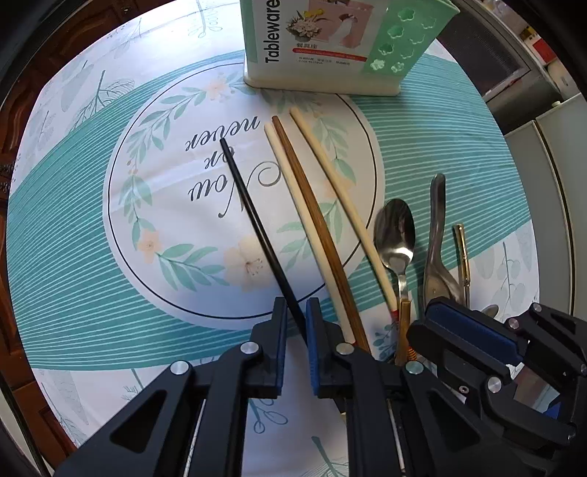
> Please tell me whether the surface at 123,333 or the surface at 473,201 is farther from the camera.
the surface at 473,201
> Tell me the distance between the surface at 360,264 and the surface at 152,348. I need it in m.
0.161 m
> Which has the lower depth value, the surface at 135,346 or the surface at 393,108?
the surface at 135,346
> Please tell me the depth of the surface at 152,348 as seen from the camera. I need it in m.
0.132 m
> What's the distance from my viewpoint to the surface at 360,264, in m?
0.146 m
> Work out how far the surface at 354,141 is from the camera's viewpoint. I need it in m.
0.152 m
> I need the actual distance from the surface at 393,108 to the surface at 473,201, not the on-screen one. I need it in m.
0.112 m
